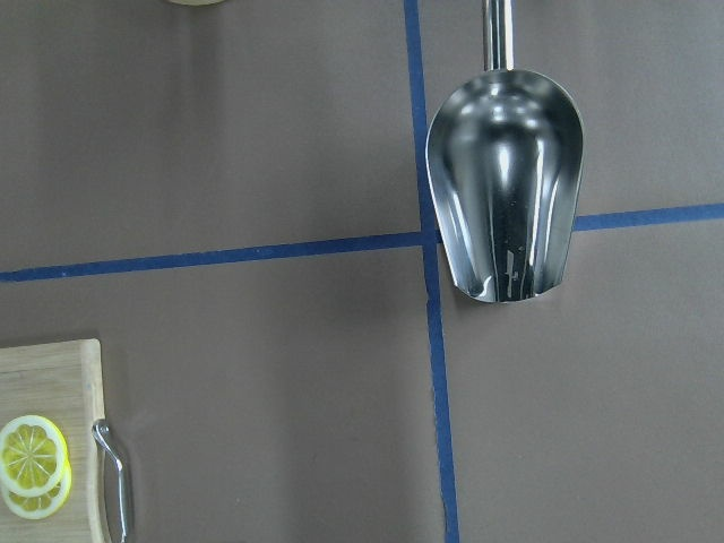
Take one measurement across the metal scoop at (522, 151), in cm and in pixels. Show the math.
Physical size: about 9.6 cm
Edge pixels: (427, 151), (582, 151)
Size in the image = 582 - 427 = 155 px
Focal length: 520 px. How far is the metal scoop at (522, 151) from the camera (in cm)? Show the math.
Distance from the camera = focal length * physical size / size in the image = 520 * 9.6 / 155 = 32.2 cm
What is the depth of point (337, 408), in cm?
37.7
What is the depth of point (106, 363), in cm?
40.6
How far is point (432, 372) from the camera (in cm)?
36.8
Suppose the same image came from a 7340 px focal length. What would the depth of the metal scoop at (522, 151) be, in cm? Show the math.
Distance from the camera = focal length * physical size / size in the image = 7340 * 9.6 / 155 = 454.6 cm
